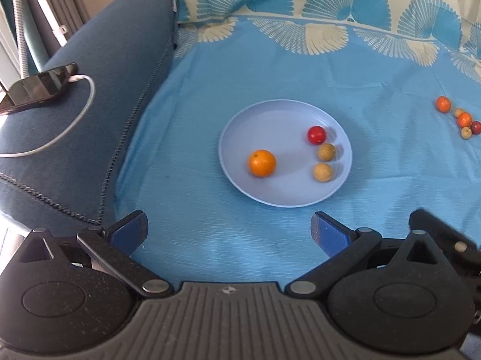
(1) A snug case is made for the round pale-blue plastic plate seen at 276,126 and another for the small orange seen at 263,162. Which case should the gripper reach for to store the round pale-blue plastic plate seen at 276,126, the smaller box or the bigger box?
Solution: the bigger box
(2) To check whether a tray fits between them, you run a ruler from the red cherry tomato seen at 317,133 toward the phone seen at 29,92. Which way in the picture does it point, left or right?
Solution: left
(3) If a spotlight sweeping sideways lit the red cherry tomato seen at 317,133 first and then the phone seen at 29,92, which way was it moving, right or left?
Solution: left
